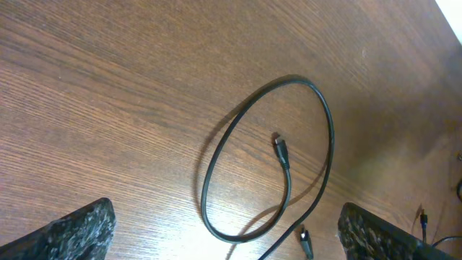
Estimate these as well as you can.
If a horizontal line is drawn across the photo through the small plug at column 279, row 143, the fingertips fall below it.
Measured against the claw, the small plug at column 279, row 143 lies right.
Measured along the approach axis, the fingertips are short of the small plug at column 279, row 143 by 7 inches.
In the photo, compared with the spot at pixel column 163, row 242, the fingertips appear higher.
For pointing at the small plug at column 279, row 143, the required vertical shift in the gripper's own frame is down.
